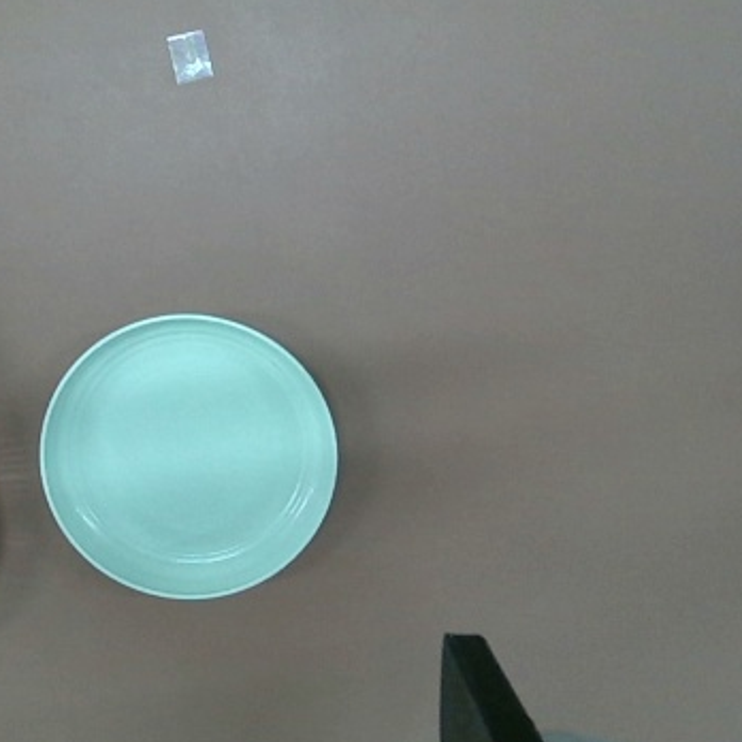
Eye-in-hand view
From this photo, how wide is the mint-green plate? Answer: Approx. 19.7 cm
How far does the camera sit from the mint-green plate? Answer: Approx. 57.4 cm
